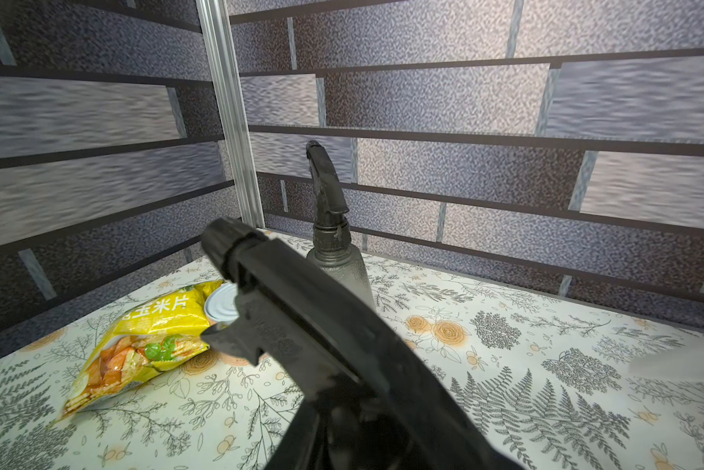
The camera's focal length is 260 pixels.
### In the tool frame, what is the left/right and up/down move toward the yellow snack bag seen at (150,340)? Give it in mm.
left: 223 millimeters; down: 117 millimeters

